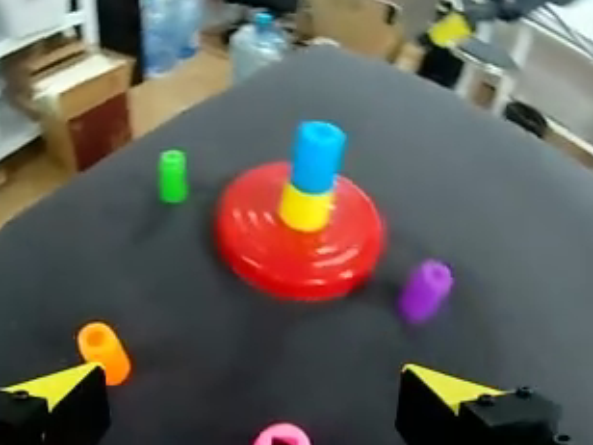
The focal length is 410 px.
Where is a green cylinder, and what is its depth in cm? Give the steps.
Position in the image: (172, 166)
Edge pixels: (173, 151), (173, 203)
Apparent size = 203 - 151 = 52 px
Physical size: about 5.7 cm
Distance = focal length * physical size / apparent size = 410 * 5.7 / 52 = 44.9 cm
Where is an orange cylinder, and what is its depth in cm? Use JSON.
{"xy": [99, 345], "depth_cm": 26.9}
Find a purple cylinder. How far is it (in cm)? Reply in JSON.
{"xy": [428, 284], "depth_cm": 33.5}
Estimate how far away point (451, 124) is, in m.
0.640
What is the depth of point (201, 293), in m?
0.362
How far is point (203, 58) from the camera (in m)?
2.346
